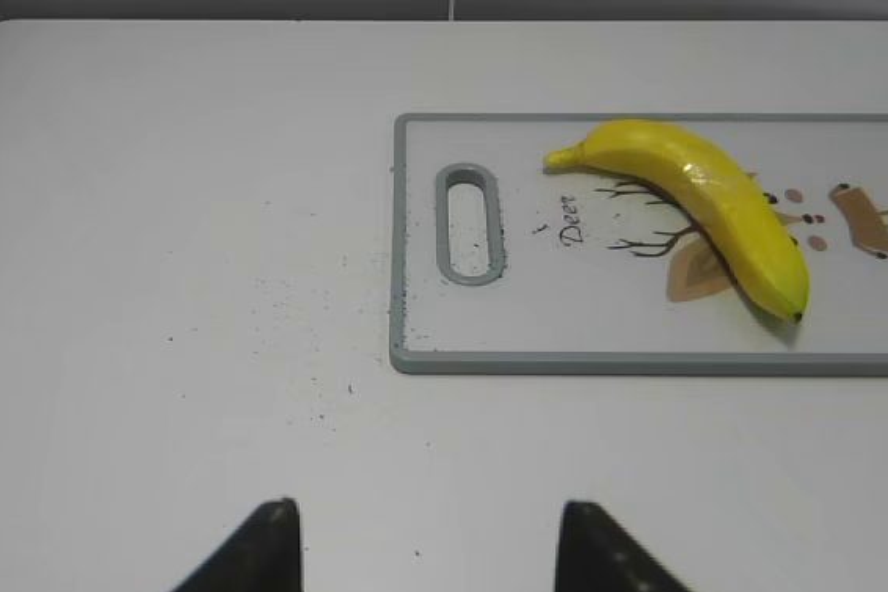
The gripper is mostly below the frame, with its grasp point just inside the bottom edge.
The lateral offset of the banana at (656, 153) from the gripper fingertips is 14.5 cm to the right.
The lateral offset of the cutting board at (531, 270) from the gripper fingertips is 6.5 cm to the right.
The distance between the lens and the banana is 48.0 cm.
The axial distance from the jaws to the cutting board is 34.5 cm.
